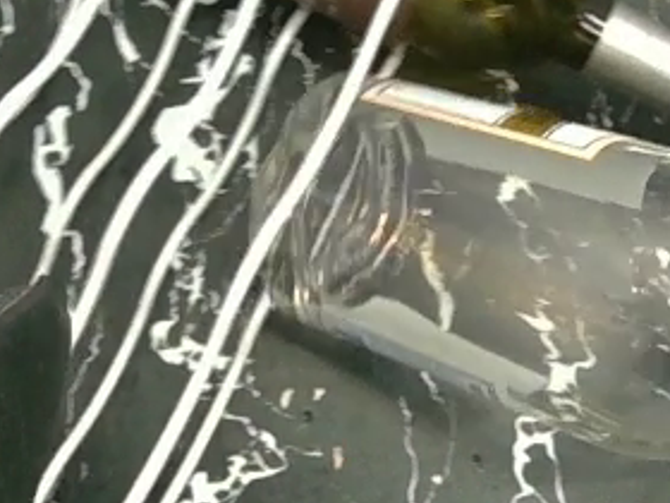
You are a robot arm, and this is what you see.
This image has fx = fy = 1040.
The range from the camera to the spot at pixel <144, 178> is 40.1 cm.
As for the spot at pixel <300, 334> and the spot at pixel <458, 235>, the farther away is the spot at pixel <300, 334>.
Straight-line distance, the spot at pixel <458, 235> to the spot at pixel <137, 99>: 16.7 cm.
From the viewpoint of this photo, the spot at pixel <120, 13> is 41.2 cm away.
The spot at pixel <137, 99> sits 40.1 cm from the camera.
